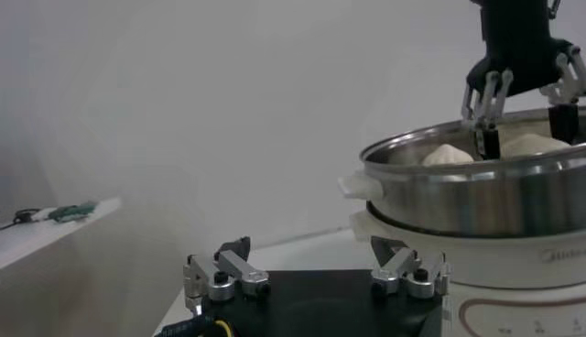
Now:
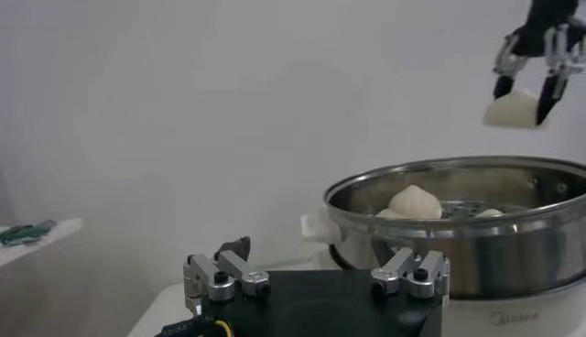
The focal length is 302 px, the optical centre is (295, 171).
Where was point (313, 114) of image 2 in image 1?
[335, 85]
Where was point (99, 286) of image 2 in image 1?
[138, 263]
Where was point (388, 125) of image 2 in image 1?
[411, 92]
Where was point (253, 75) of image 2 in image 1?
[274, 49]
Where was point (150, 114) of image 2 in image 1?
[176, 94]
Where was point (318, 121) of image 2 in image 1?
[340, 91]
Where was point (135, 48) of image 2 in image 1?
[158, 30]
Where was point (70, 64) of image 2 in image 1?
[97, 50]
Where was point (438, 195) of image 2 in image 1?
[469, 151]
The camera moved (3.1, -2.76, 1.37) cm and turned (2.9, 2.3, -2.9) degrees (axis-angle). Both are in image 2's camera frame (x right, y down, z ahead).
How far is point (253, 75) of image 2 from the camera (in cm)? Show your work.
Match in image 1: (274, 49)
Lens distortion: small
Corrected for the turn = (274, 49) rotated by (-2.9, -2.3, 2.9) degrees = (268, 65)
Disparity in x = 268 - 253 = 15 px
Pixels from centre = 268 - 295 = -27 px
Depth = (focal length * move right - pixels from centre * move ahead) / disparity = (302 * 3.1 - (-27) * 1.37) / 15 = (936.2 - (-36.99)) / 15 = 973.19 / 15 = 64.9 cm
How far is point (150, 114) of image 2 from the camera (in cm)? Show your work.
Match in image 1: (176, 94)
Lens distortion: small
Corrected for the turn = (176, 94) rotated by (-2.9, -2.3, 2.9) degrees = (167, 103)
Disparity in x = 167 - 150 = 17 px
Pixels from centre = 167 - 295 = -128 px
Depth = (focal length * move right - pixels from centre * move ahead) / disparity = (302 * 3.1 - (-128) * 1.37) / 17 = (936.2 - (-175.36)) / 17 = 1111.56 / 17 = 65.4 cm
